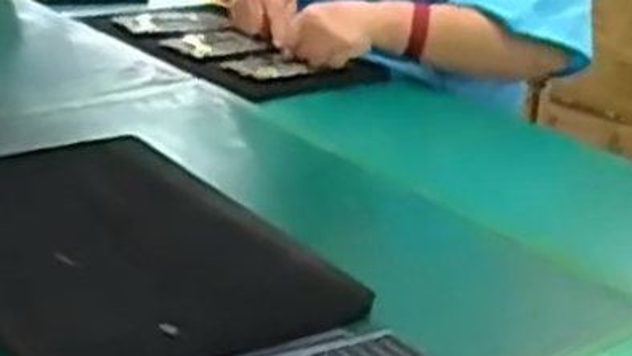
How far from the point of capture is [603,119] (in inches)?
66.16

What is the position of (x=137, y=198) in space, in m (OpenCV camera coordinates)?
(-0.139, 0.016, 0.883)

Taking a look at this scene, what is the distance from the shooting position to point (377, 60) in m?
1.301

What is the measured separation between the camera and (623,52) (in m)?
1.650

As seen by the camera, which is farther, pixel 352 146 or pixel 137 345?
pixel 352 146

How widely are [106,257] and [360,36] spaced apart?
534mm

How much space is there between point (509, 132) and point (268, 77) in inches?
10.65

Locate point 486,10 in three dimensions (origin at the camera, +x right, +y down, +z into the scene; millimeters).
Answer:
(191, -187, 1282)

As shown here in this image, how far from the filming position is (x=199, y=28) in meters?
1.419

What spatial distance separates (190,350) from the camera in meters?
0.698

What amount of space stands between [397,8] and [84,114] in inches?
14.61

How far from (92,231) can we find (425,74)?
23.61 inches

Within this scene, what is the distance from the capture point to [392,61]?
1.306m

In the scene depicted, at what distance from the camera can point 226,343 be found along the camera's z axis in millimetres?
711

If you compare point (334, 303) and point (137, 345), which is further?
point (334, 303)

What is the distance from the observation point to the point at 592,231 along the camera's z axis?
1.166 meters

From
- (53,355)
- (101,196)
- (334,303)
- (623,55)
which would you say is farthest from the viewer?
(623,55)

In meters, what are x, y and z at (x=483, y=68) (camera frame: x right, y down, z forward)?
(0.194, -0.127, 1.327)

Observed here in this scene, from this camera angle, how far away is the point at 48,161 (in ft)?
3.077

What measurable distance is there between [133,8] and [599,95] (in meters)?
0.689

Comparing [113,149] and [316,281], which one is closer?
[316,281]

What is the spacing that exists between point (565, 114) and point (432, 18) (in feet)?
1.748

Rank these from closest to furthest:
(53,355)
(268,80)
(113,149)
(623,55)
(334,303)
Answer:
(53,355) → (334,303) → (113,149) → (268,80) → (623,55)
